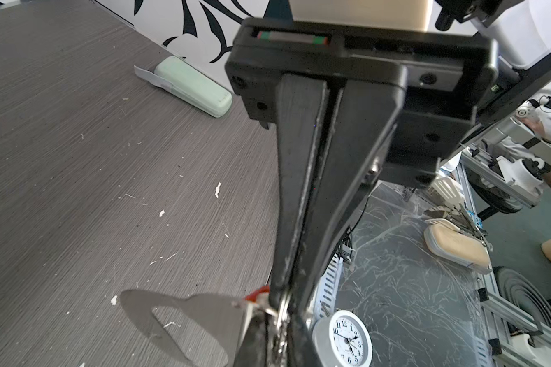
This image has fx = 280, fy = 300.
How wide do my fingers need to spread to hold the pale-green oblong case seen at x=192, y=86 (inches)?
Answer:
About 2.9 inches.
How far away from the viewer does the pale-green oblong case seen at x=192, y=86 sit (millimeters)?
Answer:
About 610 millimeters.
